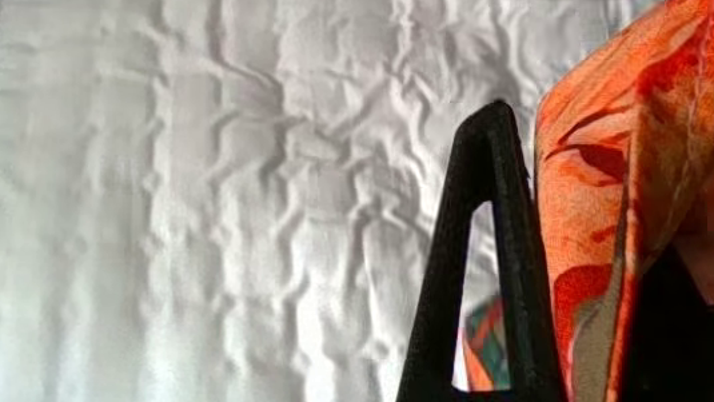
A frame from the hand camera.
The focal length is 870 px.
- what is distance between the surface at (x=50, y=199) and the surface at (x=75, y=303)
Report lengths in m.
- Around 0.117 m
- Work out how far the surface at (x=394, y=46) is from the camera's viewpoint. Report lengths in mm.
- Around 926 mm
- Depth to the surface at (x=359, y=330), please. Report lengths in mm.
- Around 741 mm
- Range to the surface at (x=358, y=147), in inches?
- Around 33.6 in
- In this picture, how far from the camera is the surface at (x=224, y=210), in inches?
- Around 32.2 in
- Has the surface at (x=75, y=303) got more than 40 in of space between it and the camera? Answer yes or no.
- No
